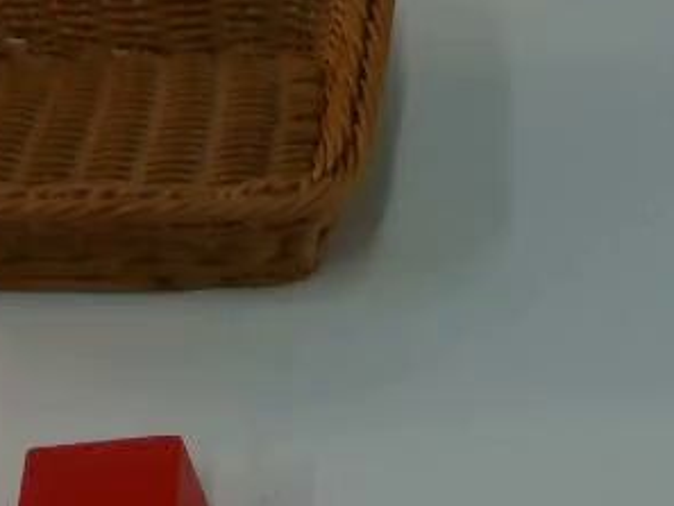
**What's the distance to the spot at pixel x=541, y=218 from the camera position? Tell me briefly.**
In camera coordinates, the spot at pixel x=541, y=218 has a depth of 56.8 cm.

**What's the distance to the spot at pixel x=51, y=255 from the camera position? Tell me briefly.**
In camera coordinates, the spot at pixel x=51, y=255 has a depth of 53.8 cm.

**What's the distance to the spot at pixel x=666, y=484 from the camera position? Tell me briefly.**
In camera coordinates, the spot at pixel x=666, y=484 has a depth of 46.6 cm.

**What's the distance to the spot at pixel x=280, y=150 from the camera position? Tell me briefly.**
In camera coordinates, the spot at pixel x=280, y=150 has a depth of 60.8 cm.

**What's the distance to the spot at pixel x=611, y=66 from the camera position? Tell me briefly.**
In camera coordinates, the spot at pixel x=611, y=66 has a depth of 63.4 cm.

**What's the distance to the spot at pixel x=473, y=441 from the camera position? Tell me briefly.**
In camera coordinates, the spot at pixel x=473, y=441 has a depth of 49.0 cm.

